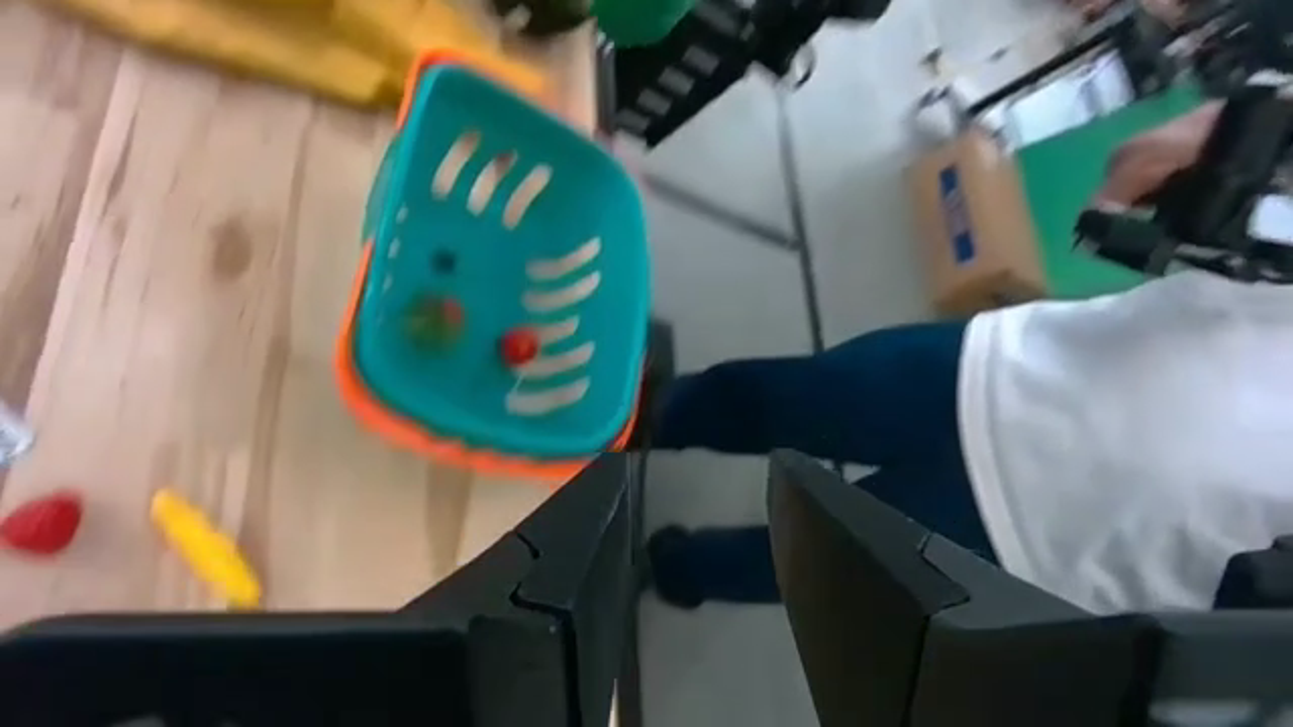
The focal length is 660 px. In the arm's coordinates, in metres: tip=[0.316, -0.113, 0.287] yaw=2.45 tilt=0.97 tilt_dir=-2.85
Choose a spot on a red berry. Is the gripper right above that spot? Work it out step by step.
Red berry: pixel (37, 528)
Spot straight below the gripper: (292, 593)
Gap right in the picture: about -0.103 m
Gap up in the picture: about 0.020 m
Picture right, in the arm's axes = (cos(yaw), sin(yaw)) = (cos(2.45), sin(2.45)) = (-0.770, 0.638)
Picture up, in the arm's axes = (-sin(yaw), cos(yaw)) = (-0.638, -0.770)
Move = gap right * picture right + gap up * picture up = -0.103 * (-0.770, 0.638) + 0.020 * (-0.638, -0.770) = (0.067, -0.081) m
Goal = tip + move = (0.316, -0.113) + (0.067, -0.081) = (0.383, -0.194) m
Distance to move = sqrt(0.067^2 + (-0.081)^2) = 0.105 m
Lined up (within 0.02 m)? 0.105 >= 0.02, so no
